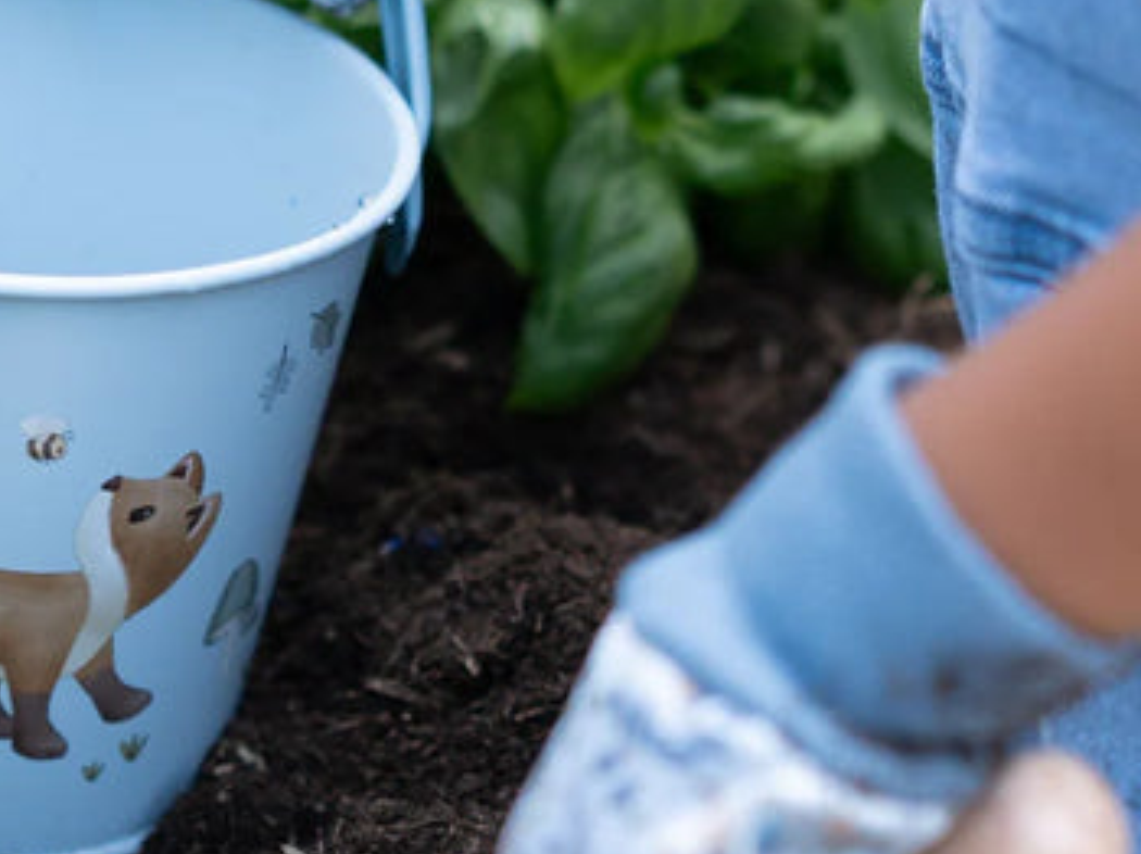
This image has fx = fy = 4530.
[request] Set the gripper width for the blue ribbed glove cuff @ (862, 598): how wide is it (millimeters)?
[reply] 58 mm or so.
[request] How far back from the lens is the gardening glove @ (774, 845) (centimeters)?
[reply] It's roughly 66.4 cm from the lens.
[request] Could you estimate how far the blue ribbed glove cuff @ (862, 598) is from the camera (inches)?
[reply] It's 25.9 in away.
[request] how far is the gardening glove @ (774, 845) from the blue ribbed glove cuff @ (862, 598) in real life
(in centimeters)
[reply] That's roughly 3.9 cm.
